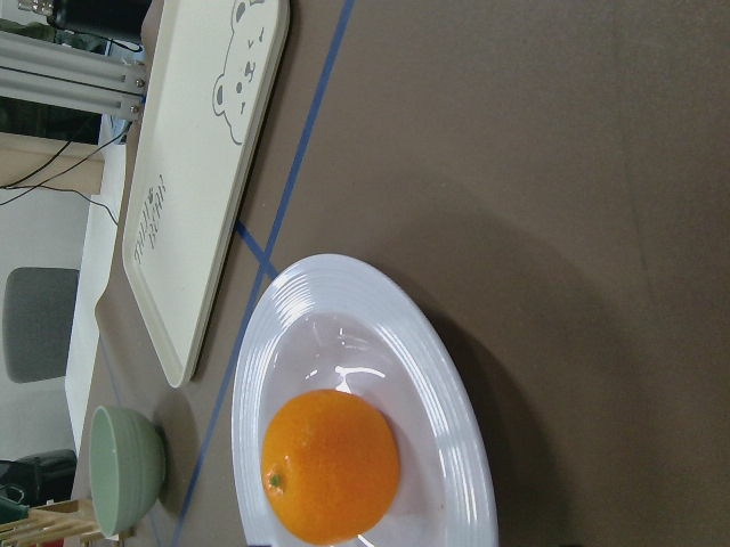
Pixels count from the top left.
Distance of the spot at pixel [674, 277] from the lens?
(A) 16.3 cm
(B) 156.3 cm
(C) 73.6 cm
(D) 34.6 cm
A
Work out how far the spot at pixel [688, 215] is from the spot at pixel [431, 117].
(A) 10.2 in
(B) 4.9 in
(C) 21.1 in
B
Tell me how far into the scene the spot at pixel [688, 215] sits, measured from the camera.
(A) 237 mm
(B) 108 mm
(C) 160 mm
C
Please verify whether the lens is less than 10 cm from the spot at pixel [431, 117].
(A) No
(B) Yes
A
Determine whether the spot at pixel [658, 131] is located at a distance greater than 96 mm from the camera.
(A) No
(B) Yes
B
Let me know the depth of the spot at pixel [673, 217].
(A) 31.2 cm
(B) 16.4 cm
B
